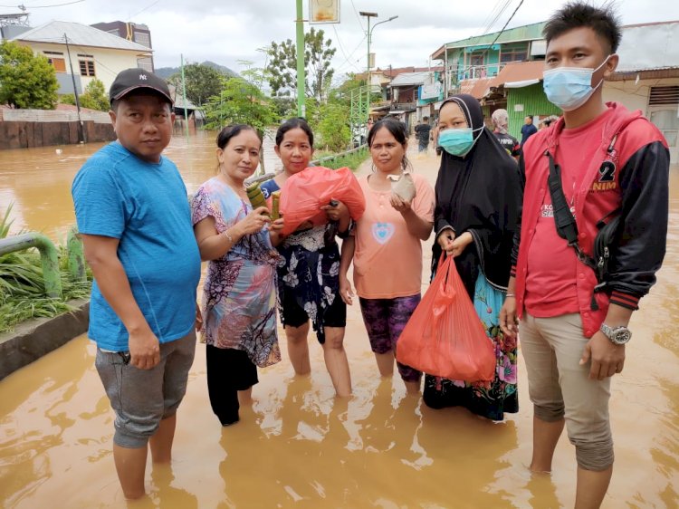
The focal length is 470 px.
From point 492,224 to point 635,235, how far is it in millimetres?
878

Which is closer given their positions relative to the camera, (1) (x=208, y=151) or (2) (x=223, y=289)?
(2) (x=223, y=289)

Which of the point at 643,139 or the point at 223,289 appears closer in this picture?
the point at 643,139

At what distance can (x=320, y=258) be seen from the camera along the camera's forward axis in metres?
2.71

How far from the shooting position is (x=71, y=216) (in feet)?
30.8

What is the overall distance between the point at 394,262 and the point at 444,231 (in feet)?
1.12

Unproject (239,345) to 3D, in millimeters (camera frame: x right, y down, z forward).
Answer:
(-538, 489, 2529)

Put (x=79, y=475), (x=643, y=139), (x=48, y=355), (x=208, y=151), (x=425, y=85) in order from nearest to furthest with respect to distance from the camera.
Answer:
(x=643, y=139)
(x=79, y=475)
(x=48, y=355)
(x=208, y=151)
(x=425, y=85)

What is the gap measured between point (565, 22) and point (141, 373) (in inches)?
80.9

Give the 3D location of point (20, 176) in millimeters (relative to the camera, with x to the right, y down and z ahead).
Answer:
(-10238, -2512, 15102)

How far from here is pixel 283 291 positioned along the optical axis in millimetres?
2826

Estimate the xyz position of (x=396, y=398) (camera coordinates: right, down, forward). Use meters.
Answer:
(0.36, 0.92, 3.00)

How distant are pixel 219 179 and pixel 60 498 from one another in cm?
166

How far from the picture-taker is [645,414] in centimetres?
277

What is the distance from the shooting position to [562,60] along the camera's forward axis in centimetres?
172

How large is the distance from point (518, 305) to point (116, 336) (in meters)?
1.60

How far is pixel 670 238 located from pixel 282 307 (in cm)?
629

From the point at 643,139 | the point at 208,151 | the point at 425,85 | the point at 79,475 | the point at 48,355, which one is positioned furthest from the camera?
the point at 425,85

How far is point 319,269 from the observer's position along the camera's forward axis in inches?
107

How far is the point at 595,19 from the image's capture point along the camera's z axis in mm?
1631

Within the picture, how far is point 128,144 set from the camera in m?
1.79

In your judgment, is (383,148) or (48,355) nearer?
(383,148)

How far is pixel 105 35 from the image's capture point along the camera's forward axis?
131ft
